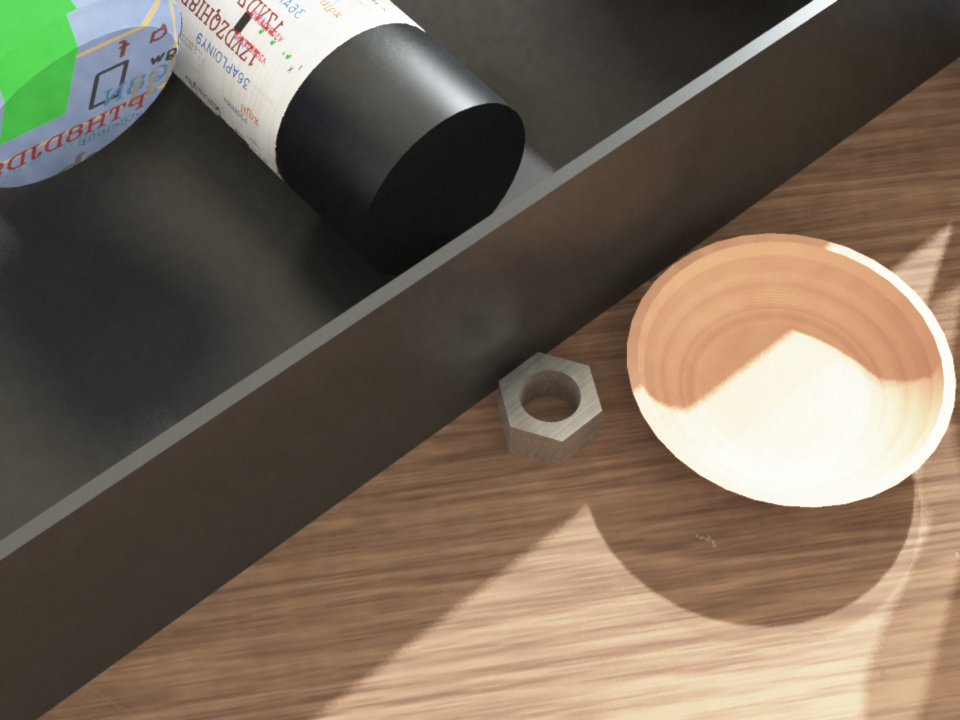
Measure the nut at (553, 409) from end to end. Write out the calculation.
Real span: about 2.8 cm
Edges: (498, 395), (599, 422)
Span in pixels = sqrt((599 - 498)^2 + (422 - 395)^2) = 105 px
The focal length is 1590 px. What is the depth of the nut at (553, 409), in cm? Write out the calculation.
Distance from the camera = focal length * real span / span in pixels = 1590 * 2.8 / 105 = 42.4 cm
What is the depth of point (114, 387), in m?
0.449
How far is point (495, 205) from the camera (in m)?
0.475
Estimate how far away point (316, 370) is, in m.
0.377
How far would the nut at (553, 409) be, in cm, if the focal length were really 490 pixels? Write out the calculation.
Distance from the camera = focal length * real span / span in pixels = 490 * 2.8 / 105 = 13.1 cm
